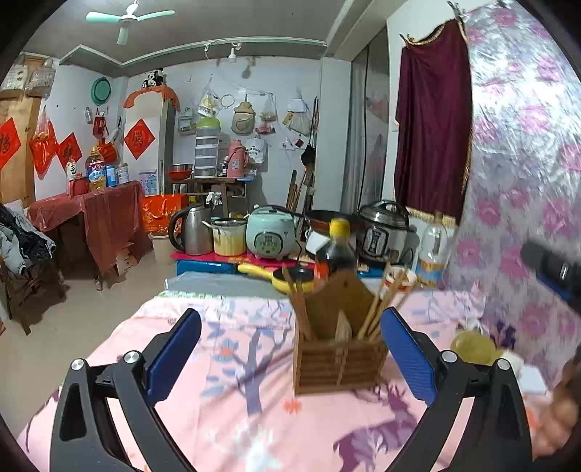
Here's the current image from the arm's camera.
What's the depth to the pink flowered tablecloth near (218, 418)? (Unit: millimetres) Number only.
241
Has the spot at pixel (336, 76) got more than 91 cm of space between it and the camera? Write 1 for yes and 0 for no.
1
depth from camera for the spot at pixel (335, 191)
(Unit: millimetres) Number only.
2243
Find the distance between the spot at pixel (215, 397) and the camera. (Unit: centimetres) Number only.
27.7
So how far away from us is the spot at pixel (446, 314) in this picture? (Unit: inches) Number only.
20.5
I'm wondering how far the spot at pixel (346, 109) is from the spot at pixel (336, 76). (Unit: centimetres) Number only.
39.7
